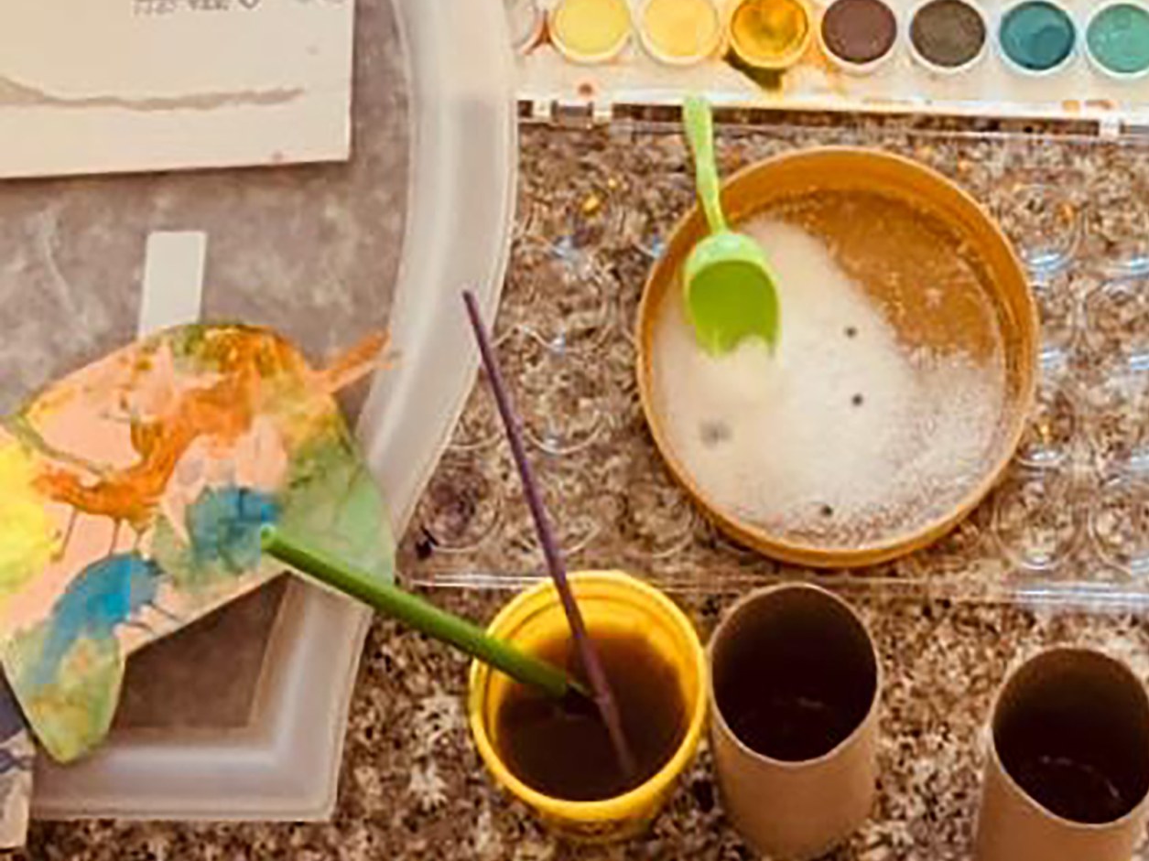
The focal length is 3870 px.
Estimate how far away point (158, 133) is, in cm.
114.2
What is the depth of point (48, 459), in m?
1.083
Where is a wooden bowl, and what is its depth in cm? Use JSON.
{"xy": [972, 244], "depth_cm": 113.7}
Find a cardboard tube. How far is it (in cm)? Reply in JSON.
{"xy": [794, 721], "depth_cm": 102.5}
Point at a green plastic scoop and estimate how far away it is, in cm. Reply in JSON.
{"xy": [723, 260], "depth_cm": 109.5}
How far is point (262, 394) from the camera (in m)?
1.100
